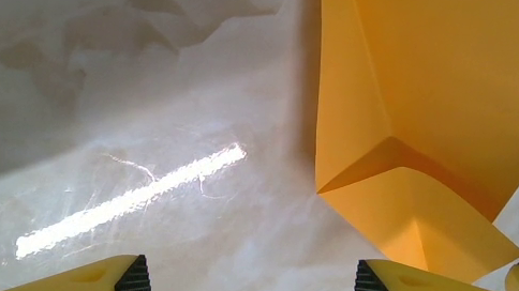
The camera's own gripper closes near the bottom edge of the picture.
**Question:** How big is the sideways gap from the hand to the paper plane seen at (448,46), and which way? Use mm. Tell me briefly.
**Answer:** 63 mm right, more or less.

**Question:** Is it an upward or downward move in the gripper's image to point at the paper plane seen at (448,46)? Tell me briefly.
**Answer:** Should be up.

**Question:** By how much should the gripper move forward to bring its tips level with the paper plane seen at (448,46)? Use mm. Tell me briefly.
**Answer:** 63 mm along the approach axis.

